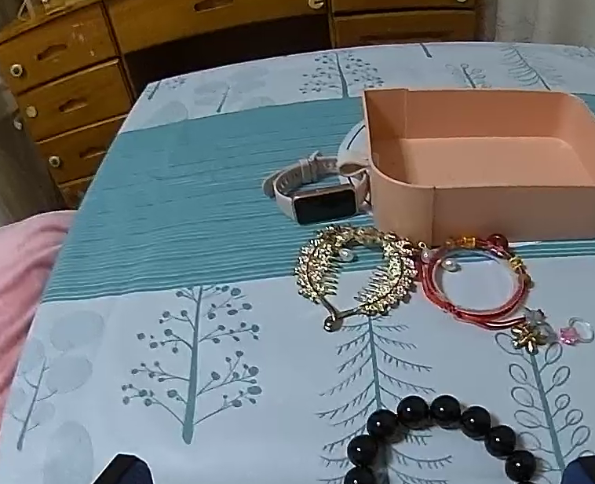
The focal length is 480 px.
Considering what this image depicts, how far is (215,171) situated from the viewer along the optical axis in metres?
0.396

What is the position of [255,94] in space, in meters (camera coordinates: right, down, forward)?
(-0.046, -0.156, 0.492)

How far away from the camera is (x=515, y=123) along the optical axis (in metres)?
0.359

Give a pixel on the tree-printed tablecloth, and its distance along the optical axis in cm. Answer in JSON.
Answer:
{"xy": [229, 388], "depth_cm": 24.6}

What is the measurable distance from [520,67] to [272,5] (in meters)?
0.678

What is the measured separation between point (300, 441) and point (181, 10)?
1023 millimetres

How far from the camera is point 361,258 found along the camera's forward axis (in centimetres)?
29.7

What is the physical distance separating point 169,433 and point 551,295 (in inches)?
8.94

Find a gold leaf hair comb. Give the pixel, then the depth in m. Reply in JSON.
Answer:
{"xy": [355, 278], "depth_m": 0.285}

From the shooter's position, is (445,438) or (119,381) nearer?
(445,438)

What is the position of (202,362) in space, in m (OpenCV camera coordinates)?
(-0.054, 0.066, 0.261)

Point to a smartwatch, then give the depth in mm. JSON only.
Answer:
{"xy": [315, 196], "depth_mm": 313}

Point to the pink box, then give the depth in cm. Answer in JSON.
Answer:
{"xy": [492, 168], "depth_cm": 34.1}

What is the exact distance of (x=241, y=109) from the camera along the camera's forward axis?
0.471 m

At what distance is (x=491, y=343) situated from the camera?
236mm

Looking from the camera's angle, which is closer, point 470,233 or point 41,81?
point 470,233

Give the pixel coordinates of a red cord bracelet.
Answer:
(472,282)

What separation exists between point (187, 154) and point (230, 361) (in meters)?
0.230

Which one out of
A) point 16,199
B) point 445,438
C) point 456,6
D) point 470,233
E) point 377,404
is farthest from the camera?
point 16,199

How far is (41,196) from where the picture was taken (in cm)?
130.3

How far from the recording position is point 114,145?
0.473 metres

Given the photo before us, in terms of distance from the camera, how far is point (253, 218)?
0.344 meters
